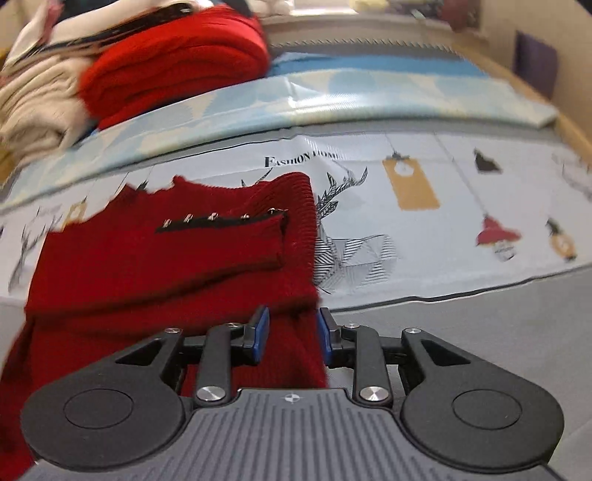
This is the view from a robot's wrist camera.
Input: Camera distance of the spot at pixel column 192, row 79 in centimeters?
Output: 61.1
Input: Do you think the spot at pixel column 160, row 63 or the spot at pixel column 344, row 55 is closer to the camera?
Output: spot at pixel column 160, row 63
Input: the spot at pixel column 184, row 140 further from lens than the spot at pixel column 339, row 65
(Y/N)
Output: N
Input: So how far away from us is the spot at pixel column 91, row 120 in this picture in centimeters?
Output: 67.7
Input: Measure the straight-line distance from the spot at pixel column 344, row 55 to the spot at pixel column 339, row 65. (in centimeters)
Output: 14.7
